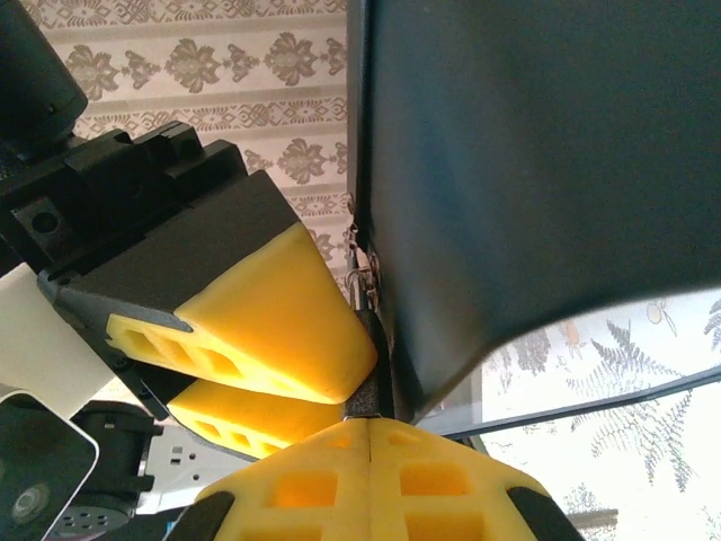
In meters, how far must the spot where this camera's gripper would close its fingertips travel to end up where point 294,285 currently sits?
0.036

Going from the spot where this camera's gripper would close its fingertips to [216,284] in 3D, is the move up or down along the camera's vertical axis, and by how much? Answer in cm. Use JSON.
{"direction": "up", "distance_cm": 3.3}

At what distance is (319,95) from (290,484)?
63.5 cm

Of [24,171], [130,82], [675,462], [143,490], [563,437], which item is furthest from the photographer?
[130,82]

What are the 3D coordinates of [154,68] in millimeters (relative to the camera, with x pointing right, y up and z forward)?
(-286, 277, 597)

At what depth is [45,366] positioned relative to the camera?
13.2cm

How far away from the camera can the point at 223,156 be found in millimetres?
139

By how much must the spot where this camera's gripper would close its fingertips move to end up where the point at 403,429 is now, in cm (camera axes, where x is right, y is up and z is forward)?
(0.6, 0.5, -1.0)

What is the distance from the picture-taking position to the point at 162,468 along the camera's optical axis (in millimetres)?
375

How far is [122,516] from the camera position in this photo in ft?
1.134

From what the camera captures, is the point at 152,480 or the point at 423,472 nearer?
the point at 423,472

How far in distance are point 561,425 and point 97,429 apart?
366mm

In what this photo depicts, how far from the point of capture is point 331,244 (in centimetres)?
71.8

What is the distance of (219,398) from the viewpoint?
13.0cm

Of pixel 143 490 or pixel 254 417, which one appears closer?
pixel 254 417

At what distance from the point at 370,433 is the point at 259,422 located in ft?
0.169

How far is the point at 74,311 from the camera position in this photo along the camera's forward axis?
0.108 meters

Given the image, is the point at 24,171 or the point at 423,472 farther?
the point at 24,171

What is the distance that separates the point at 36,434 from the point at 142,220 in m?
0.067

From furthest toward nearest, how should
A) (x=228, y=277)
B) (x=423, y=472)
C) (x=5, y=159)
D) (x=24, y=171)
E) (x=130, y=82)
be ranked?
(x=130, y=82) > (x=5, y=159) > (x=24, y=171) > (x=228, y=277) > (x=423, y=472)

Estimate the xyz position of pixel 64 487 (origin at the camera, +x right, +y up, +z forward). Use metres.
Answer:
(-0.089, -0.065, 0.130)

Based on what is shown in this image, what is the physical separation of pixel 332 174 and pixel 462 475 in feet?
2.094

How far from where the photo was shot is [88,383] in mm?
145

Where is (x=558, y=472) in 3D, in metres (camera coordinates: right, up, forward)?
(0.130, -0.136, 0.292)

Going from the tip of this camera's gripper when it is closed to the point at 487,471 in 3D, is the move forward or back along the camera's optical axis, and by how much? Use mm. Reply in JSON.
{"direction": "back", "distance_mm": 26}

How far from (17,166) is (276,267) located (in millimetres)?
129

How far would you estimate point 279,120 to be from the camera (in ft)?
2.104
